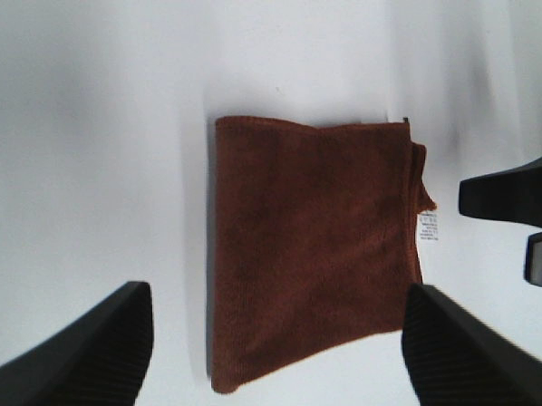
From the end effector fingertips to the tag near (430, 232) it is 25 cm.
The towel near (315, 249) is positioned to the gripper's right.
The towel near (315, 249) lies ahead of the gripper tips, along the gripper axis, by 15 cm.
